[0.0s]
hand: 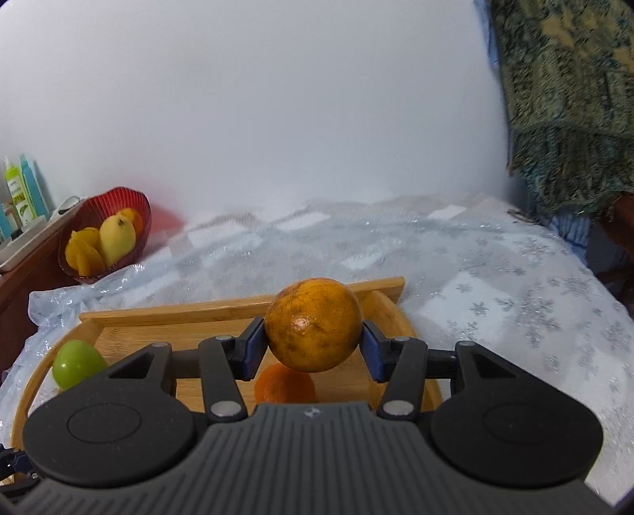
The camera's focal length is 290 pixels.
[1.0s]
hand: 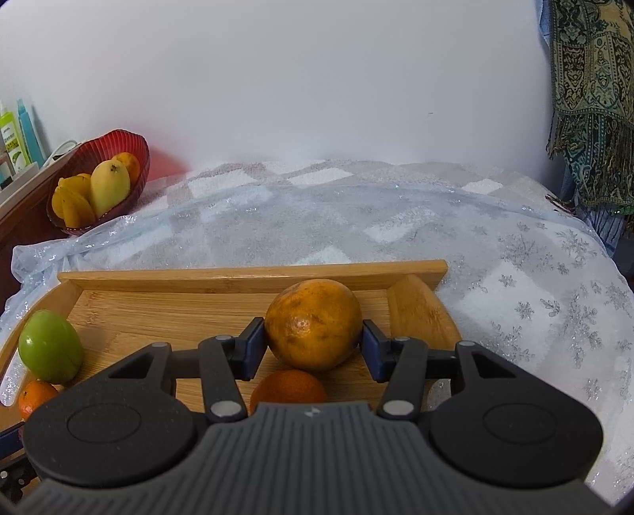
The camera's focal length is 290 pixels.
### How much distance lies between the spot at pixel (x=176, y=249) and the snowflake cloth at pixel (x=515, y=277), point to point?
about 325 millimetres

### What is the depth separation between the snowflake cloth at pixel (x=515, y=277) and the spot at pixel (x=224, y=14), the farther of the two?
about 131 millimetres

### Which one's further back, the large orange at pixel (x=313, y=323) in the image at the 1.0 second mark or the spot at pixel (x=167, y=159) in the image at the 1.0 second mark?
the spot at pixel (x=167, y=159) in the image at the 1.0 second mark

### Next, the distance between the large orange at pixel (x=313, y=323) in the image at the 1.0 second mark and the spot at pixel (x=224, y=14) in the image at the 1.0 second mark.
about 482 millimetres

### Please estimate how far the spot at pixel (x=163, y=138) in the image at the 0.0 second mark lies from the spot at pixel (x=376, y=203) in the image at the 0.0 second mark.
about 435 millimetres

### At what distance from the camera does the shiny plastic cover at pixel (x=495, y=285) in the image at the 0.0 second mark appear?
about 252 millimetres

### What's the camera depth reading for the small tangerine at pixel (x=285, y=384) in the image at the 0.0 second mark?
about 162 millimetres

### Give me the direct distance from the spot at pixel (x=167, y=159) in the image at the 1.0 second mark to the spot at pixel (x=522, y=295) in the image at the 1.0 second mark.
about 605 millimetres

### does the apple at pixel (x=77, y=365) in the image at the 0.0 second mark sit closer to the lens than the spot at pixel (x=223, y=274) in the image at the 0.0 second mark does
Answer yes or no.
yes

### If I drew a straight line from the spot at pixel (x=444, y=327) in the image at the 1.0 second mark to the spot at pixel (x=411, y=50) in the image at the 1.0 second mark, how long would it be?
about 413 millimetres

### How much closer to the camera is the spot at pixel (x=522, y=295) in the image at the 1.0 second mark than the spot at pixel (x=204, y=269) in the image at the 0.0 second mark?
185 millimetres

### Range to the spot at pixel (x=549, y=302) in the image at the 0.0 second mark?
about 217 millimetres

